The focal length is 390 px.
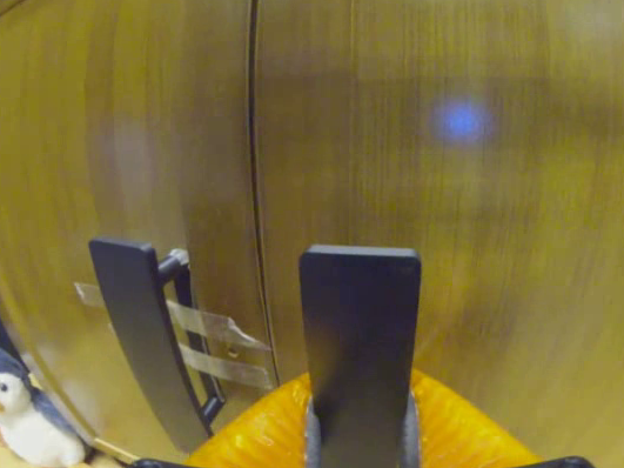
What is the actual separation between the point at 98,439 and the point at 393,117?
1.420ft

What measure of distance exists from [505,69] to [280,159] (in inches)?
3.20

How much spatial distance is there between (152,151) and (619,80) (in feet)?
0.569

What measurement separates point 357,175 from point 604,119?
3.41 inches

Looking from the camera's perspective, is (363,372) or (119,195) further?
(119,195)

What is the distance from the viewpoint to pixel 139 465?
6.8 cm

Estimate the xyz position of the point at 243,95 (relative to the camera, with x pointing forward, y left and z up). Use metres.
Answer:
(0.121, 0.025, 0.054)

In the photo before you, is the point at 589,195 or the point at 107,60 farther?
the point at 107,60

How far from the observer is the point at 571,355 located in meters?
0.122

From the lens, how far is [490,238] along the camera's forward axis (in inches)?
4.52

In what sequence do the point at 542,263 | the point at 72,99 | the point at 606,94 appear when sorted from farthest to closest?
the point at 72,99
the point at 542,263
the point at 606,94

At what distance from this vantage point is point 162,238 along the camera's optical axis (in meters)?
0.152

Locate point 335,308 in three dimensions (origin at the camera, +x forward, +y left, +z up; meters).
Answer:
(0.099, -0.006, -0.023)

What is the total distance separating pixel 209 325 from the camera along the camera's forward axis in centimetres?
15.7

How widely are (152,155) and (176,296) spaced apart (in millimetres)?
67

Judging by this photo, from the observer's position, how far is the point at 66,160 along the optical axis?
154 millimetres

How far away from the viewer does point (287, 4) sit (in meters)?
0.104

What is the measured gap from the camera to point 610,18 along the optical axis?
0.073 meters

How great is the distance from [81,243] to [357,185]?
0.147 meters

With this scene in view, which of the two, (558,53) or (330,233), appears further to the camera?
(330,233)

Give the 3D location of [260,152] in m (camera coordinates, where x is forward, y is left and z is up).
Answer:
(0.127, 0.018, 0.032)

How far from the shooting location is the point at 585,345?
0.119 m

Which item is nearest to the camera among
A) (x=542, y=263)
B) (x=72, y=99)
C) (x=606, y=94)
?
(x=606, y=94)
